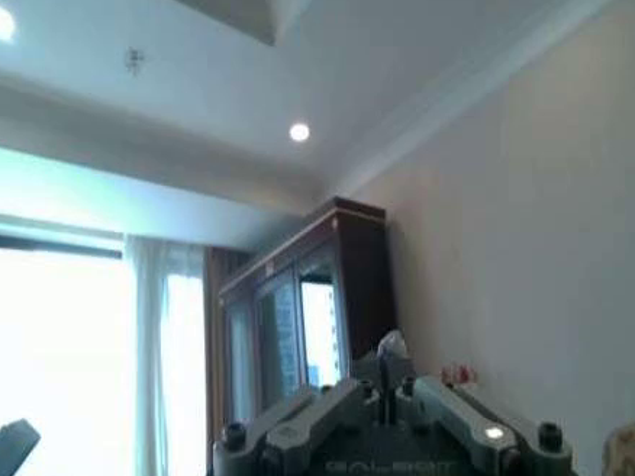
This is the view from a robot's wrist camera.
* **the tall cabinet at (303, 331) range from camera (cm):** 299
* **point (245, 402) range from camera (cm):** 353
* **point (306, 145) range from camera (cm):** 326
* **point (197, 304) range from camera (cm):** 401
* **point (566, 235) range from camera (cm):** 209
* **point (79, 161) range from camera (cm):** 272
